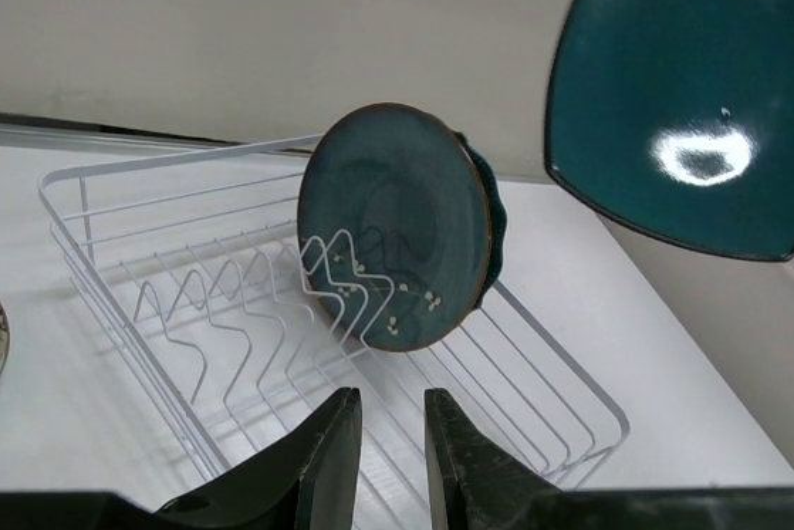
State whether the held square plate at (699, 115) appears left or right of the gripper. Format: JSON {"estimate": "right"}
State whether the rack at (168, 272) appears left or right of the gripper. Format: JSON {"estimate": "left"}
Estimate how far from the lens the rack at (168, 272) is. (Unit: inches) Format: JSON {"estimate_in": 20.2}
